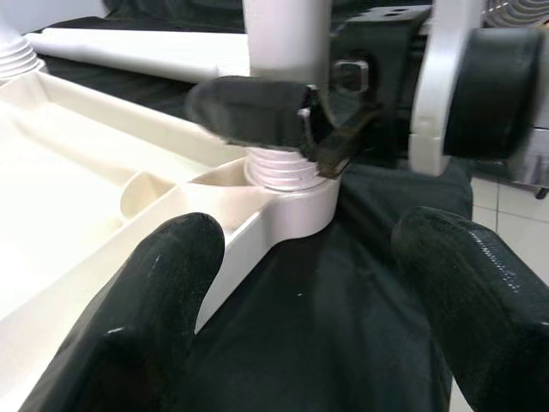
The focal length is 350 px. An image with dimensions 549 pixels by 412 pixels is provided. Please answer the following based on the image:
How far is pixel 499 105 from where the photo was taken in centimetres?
10.7

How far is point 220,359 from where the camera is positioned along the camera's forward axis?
174 mm

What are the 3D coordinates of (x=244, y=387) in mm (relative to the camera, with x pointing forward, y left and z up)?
(163, 16, -85)

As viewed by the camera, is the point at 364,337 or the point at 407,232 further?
the point at 364,337

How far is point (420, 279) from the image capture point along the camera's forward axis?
0.084m

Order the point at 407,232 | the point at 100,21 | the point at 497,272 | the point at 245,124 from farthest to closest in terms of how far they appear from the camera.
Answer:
the point at 100,21
the point at 245,124
the point at 407,232
the point at 497,272

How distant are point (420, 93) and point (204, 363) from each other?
0.505 feet

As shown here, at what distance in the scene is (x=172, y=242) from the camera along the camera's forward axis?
79 millimetres

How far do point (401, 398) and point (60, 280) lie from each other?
0.527 ft

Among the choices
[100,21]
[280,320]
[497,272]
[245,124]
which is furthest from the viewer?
[100,21]

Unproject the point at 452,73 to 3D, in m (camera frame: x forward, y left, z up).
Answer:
(0.110, -0.055, 0.042)

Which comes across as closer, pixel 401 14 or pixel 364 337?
pixel 401 14

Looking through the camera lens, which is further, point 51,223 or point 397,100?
point 51,223

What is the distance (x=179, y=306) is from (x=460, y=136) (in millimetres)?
103

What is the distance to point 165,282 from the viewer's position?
0.067 metres

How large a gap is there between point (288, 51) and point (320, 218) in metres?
0.101

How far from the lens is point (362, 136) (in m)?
0.131

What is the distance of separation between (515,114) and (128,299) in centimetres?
11.8

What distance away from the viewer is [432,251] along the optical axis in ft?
0.262

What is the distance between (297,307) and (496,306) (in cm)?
13.5

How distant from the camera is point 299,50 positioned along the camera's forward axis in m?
0.160

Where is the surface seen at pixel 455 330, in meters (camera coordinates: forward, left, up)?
(0.069, -0.035, -0.025)

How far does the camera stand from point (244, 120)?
134mm
